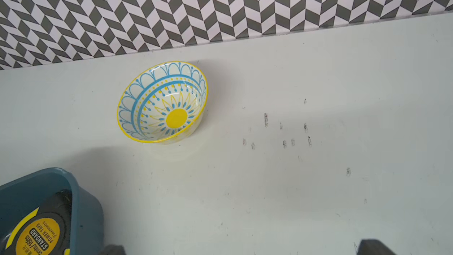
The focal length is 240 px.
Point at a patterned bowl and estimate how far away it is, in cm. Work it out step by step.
Pixel: (163, 103)
Edges: (162, 63), (162, 141)
Apparent size = 141 - 63 = 78 px
Real size ≈ 10.6 cm
Distance = focal length * real size / apparent size = 240 * 10.6 / 78 = 32.6 cm
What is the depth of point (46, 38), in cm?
45.8
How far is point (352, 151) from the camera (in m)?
0.284
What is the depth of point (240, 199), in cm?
27.7
